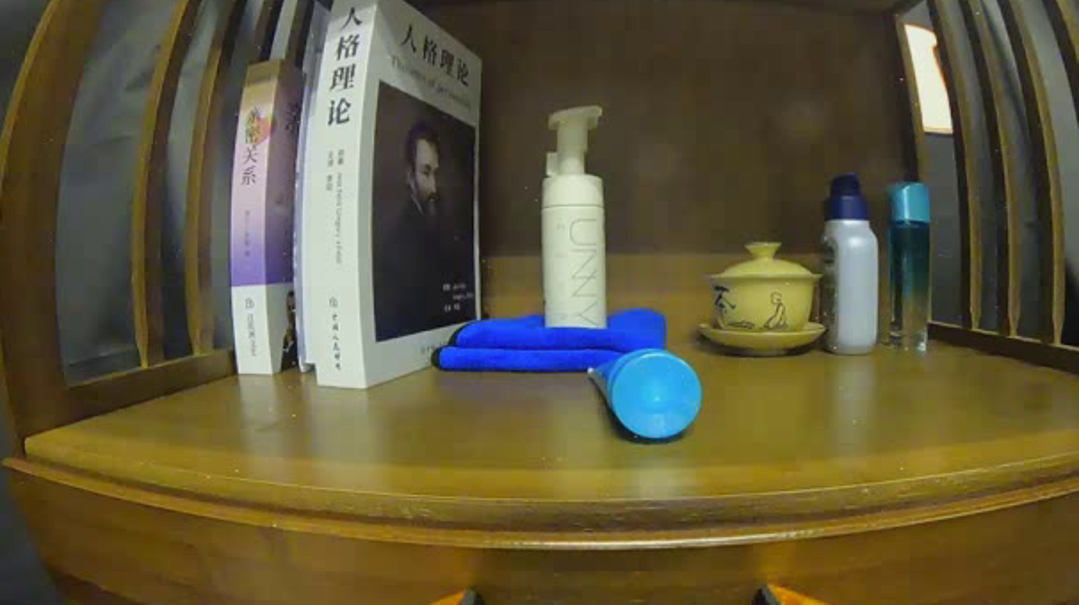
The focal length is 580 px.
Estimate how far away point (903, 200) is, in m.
0.38
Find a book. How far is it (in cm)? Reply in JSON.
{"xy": [392, 187], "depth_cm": 30.5}
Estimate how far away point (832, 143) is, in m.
0.47
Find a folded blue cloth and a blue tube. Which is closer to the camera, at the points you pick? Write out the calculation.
Folded blue cloth: pixel (543, 344), depth: about 34.5 cm
Blue tube: pixel (647, 390), depth: about 19.7 cm
Comparison: 19.7 < 34.5
Closer: blue tube
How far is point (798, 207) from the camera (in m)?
0.48
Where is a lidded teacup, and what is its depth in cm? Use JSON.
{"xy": [764, 298], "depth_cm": 36.3}
